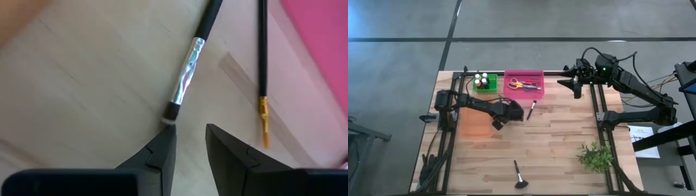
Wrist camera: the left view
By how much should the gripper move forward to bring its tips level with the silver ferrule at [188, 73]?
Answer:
1.0 centimetres
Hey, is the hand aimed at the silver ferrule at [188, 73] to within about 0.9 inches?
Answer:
no
